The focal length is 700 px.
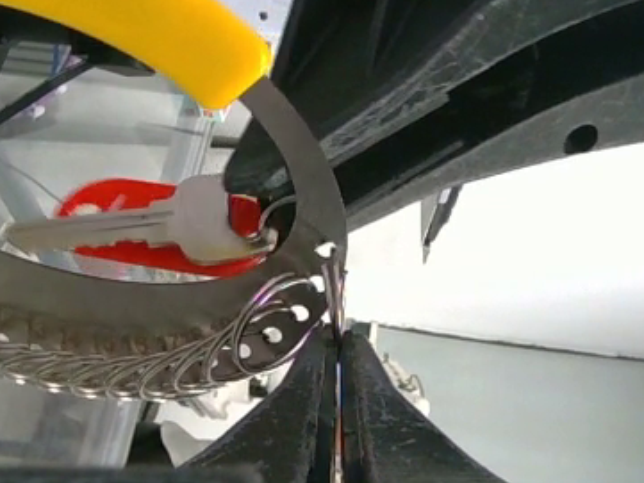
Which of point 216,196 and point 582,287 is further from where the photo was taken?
point 582,287

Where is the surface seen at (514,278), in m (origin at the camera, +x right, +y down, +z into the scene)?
(0.544, 0.105, 1.955)

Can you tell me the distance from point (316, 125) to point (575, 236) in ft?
5.306

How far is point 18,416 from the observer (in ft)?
1.991

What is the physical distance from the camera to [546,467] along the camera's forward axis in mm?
2597

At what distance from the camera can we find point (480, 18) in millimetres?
131

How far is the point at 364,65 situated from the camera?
15.0 cm

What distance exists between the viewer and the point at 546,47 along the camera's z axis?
0.155 metres

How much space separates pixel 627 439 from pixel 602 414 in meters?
0.130

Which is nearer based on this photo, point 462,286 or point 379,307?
point 462,286

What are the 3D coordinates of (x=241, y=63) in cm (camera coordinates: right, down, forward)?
(-1.3, -3.0, 11.8)

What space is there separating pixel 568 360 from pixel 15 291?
2.727 metres

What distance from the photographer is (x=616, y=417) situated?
2611mm

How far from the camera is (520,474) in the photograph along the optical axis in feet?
8.520

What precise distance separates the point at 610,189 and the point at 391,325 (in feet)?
4.387

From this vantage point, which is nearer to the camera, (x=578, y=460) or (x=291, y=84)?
(x=291, y=84)

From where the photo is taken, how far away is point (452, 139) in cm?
14.9

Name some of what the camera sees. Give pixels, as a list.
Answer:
- red key [132,195]
